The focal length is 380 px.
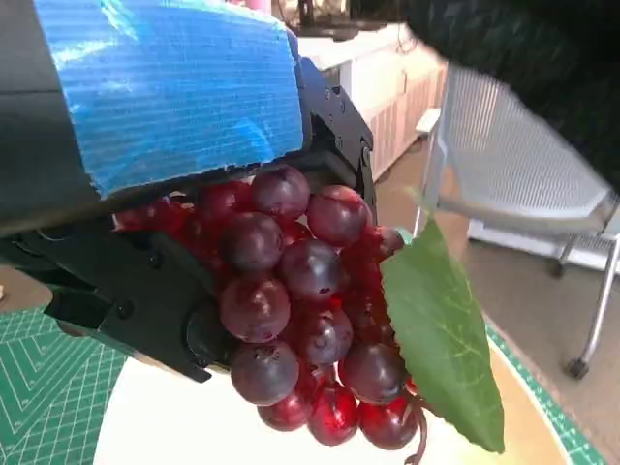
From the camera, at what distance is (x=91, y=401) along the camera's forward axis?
0.974 feet

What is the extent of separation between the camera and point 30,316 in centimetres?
38.1

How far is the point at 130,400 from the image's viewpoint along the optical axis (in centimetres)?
21.5

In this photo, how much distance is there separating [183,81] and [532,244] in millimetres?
1823

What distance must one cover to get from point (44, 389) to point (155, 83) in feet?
1.147

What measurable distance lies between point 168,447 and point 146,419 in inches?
0.90

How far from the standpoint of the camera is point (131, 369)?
0.225 meters

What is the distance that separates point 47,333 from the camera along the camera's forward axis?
361 millimetres

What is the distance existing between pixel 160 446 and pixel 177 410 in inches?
1.01

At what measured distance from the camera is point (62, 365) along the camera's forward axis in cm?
32.8

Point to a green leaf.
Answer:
(440,335)

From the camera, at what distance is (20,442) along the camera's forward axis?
0.272m

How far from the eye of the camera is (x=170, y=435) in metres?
0.231

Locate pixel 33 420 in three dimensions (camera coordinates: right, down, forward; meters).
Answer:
(-0.209, 0.141, 0.286)

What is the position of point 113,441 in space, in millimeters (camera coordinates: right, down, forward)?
(-101, 107, 195)
